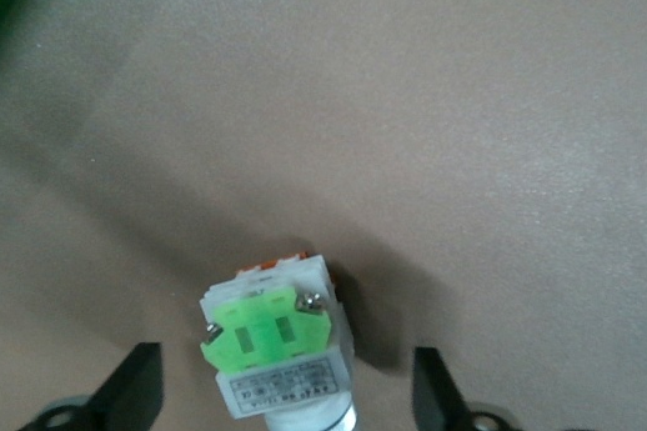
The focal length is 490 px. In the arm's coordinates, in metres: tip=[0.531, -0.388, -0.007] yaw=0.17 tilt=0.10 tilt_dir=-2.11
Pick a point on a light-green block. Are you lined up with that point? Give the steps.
Light-green block: at (266, 330)
Where the gripper would land: (288, 380)
Gap right in the image ~ -0.002 m
Gap up in the image ~ 0.031 m
Image right, in the arm's axes = (cos(yaw), sin(yaw)) = (cos(0.17), sin(0.17)) = (0.986, 0.169)
Image up, in the arm's axes = (-sin(yaw), cos(yaw)) = (-0.169, 0.986)
Move = gap right * image right + gap up * image up = -0.002 * (0.986, 0.169) + 0.031 * (-0.169, 0.986) = (-0.007, 0.030) m
New position = tip + move = (0.531, -0.388) + (-0.007, 0.030) = (0.524, -0.358) m
Distance to move = sqrt((-0.007)**2 + 0.030**2) = 0.031 m
Lined up (within 0.02 m)? 0.031 >= 0.02, so no
